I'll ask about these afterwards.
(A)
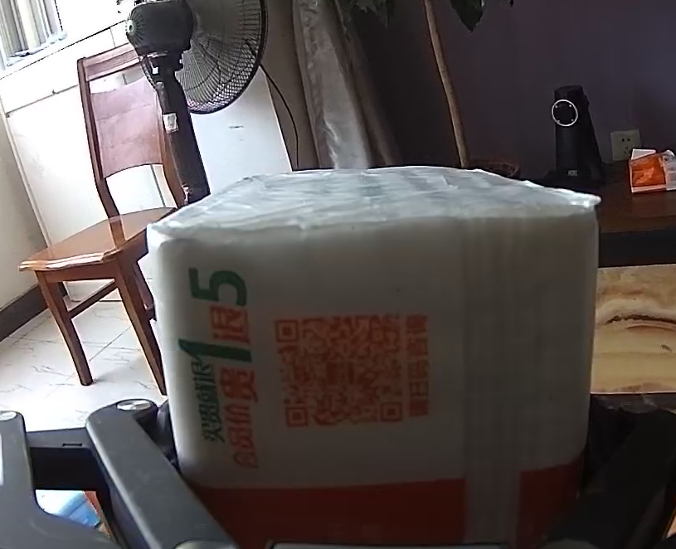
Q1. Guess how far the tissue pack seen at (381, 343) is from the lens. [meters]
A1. about 0.08 metres

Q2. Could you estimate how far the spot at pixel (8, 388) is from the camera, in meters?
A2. about 2.00 metres

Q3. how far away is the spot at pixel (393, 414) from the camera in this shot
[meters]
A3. about 0.08 metres

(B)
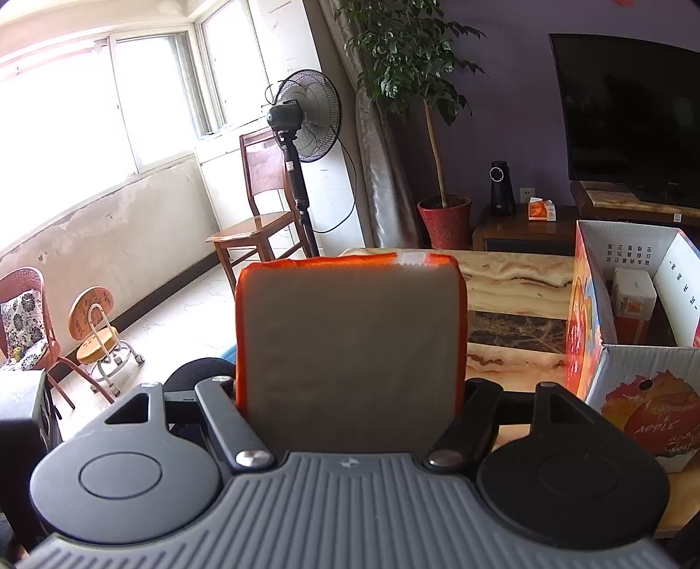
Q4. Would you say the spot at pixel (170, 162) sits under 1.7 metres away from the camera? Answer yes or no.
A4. no

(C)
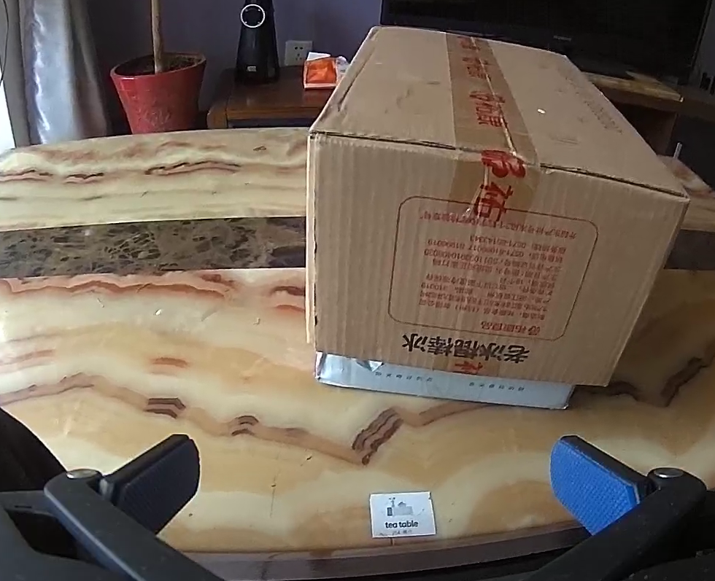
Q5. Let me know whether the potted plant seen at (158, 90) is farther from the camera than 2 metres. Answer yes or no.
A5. no

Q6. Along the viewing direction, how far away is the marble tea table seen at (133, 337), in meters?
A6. about 0.46 metres

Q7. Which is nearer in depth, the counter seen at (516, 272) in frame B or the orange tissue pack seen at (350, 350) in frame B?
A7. the orange tissue pack

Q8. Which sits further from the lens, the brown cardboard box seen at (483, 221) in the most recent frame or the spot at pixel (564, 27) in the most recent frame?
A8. the spot at pixel (564, 27) in the most recent frame

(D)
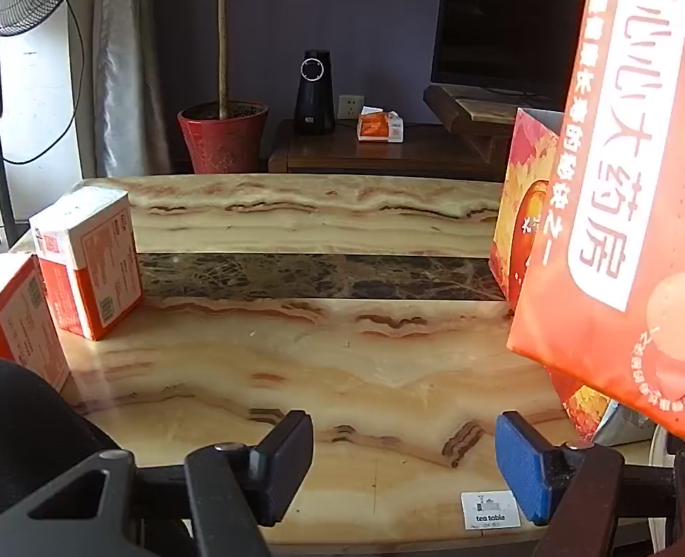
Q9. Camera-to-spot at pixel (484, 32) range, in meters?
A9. about 1.37 metres

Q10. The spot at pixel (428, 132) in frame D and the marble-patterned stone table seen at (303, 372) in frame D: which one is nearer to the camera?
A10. the marble-patterned stone table seen at (303, 372) in frame D

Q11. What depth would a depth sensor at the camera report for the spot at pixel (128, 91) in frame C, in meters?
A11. about 1.22 metres

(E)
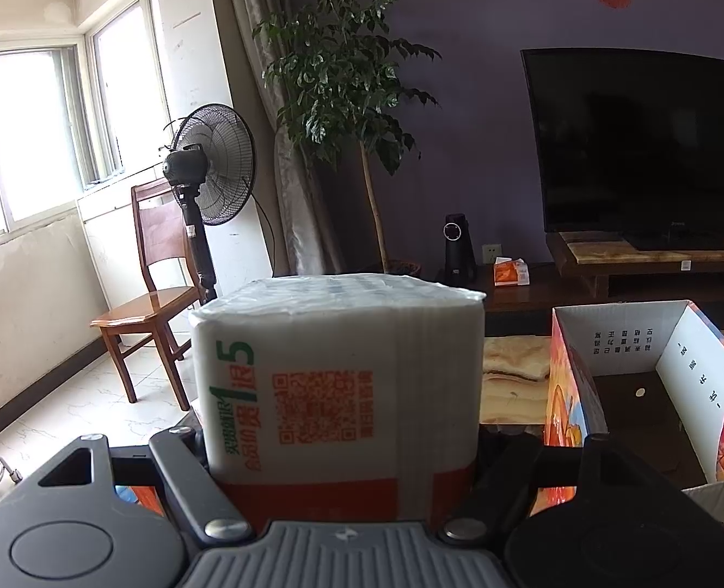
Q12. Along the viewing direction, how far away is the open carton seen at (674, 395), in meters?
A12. about 0.40 metres

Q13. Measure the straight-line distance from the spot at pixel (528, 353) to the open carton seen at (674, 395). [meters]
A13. about 0.39 metres

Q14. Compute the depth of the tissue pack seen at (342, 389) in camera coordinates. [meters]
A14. about 0.08 metres

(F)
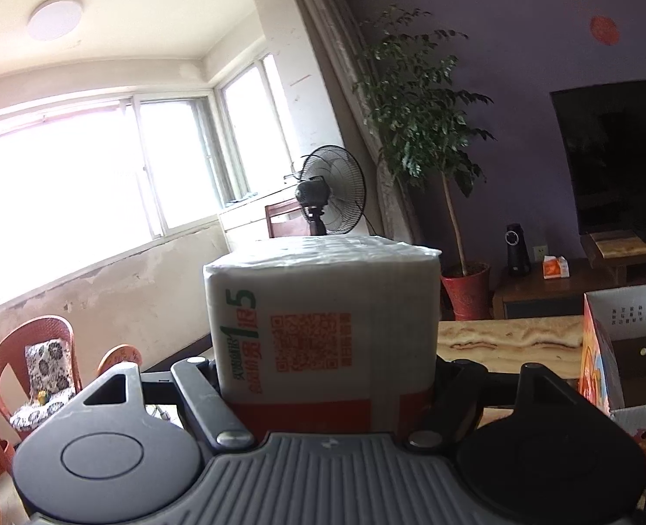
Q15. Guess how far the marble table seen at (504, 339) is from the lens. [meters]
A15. about 0.77 metres

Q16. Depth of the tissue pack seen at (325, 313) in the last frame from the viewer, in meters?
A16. about 0.08 metres

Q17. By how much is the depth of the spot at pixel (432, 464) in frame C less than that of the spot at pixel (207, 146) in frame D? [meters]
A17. 1.03 metres

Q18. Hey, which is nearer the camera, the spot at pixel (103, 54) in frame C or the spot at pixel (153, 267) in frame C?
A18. the spot at pixel (153, 267) in frame C

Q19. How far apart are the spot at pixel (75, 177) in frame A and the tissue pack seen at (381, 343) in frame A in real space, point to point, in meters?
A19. about 2.48 metres

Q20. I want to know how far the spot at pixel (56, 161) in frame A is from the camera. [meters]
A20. about 2.31 metres

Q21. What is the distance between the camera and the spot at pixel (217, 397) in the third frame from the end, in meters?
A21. about 0.46 metres

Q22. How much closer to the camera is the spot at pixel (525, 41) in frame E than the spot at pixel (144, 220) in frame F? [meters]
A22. 1.02 metres

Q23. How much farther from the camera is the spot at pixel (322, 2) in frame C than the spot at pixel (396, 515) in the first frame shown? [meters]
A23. 1.44 metres

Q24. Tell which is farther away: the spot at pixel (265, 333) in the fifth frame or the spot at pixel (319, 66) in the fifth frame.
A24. the spot at pixel (319, 66) in the fifth frame

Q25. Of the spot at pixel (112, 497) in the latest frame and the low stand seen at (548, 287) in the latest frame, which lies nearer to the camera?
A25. the spot at pixel (112, 497) in the latest frame

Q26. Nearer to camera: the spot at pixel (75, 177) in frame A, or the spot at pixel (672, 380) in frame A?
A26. the spot at pixel (672, 380) in frame A

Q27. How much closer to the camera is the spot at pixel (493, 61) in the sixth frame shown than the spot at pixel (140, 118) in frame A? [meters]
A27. 0.59 metres

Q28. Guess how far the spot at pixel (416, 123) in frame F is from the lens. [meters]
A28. about 1.11 metres

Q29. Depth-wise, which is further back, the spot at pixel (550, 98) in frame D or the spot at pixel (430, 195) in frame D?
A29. the spot at pixel (550, 98) in frame D

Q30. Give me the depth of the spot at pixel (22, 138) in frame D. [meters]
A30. about 1.31 metres

